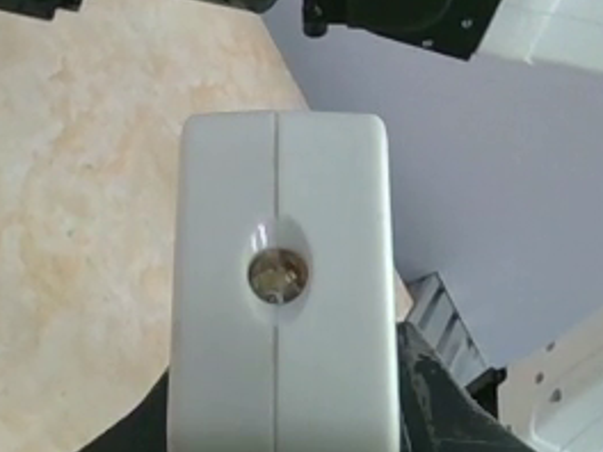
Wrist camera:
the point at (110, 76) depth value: 62.5 centimeters.
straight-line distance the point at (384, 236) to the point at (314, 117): 1.4 centimeters.
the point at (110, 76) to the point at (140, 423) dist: 54.4 centimeters.
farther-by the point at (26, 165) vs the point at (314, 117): 43.3 centimeters.
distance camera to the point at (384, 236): 9.3 centimeters.
